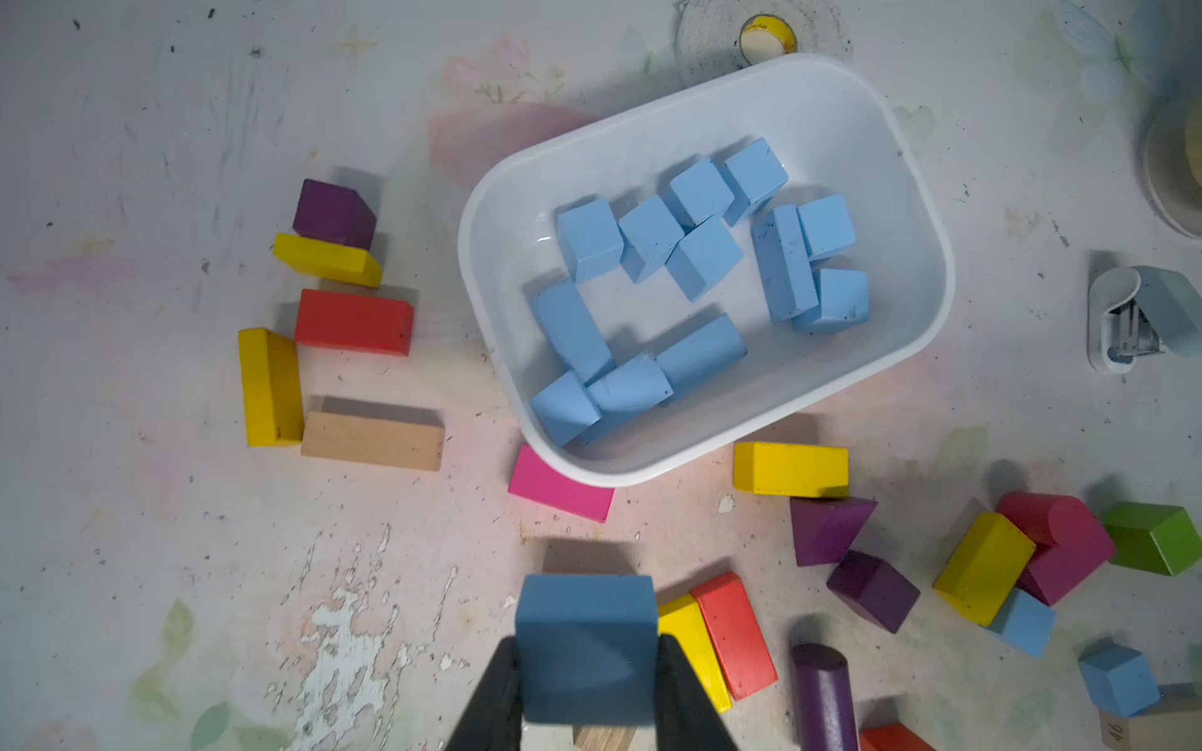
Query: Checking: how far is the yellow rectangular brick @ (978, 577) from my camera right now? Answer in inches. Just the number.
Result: 10.3
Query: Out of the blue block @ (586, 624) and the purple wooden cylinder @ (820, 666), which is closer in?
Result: blue block
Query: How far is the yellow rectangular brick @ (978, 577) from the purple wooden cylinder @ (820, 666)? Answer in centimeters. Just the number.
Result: 11.9
